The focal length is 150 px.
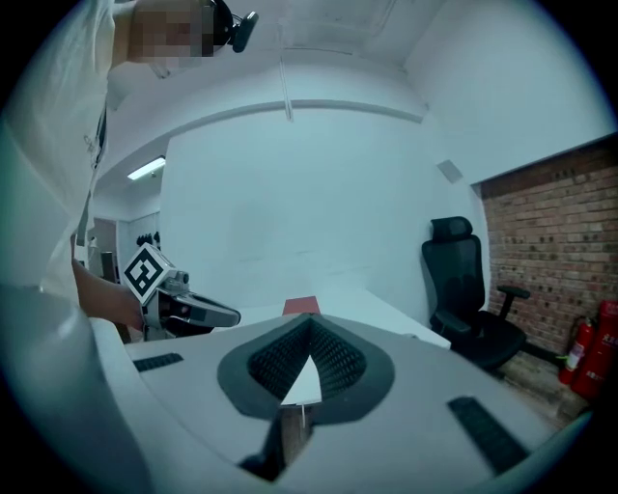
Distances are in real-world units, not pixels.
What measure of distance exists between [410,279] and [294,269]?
79.9 centimetres

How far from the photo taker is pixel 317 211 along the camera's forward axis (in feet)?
2.77

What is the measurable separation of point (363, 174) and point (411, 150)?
1.799 feet

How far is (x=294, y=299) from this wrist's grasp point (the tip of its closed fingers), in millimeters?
708

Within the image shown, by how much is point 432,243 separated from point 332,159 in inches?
34.27

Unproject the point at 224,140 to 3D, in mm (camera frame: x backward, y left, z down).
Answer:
(-800, 592, -739)

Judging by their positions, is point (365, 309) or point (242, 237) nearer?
point (365, 309)

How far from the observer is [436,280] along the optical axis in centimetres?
75.7

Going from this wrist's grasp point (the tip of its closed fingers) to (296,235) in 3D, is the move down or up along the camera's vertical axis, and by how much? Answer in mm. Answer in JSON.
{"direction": "up", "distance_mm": 113}

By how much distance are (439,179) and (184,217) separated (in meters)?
1.95

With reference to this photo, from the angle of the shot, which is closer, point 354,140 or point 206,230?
point 206,230

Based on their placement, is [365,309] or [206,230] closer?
[365,309]

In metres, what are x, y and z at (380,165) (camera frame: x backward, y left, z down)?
(-0.877, -0.493, -0.560)

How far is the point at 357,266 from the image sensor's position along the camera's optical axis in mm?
856

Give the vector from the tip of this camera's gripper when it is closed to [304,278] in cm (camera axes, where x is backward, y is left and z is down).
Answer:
(-72.8, 2.1, 13.4)

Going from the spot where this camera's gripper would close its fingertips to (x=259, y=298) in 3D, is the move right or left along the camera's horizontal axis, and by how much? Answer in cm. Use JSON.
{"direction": "left", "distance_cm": 29.2}

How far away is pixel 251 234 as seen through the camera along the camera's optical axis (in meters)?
0.82

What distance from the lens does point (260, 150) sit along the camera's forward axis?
0.82 meters

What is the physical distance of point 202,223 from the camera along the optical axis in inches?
31.20

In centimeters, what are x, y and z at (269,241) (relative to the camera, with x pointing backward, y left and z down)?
(-82.3, 22.8, -2.6)

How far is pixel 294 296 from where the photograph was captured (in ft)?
2.72

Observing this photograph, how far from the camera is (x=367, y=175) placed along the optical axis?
0.87m

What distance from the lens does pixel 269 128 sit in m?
0.82

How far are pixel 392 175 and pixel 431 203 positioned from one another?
1.276 ft

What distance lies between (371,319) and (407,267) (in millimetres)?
583
